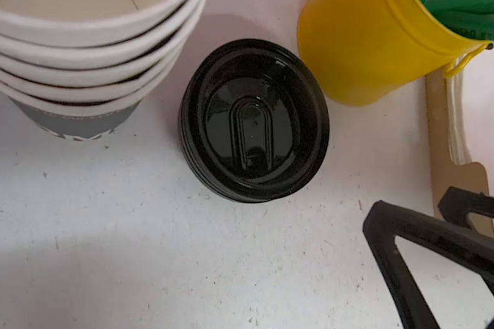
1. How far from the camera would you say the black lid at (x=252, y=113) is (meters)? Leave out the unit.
0.263
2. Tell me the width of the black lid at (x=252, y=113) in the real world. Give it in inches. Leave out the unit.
3.6
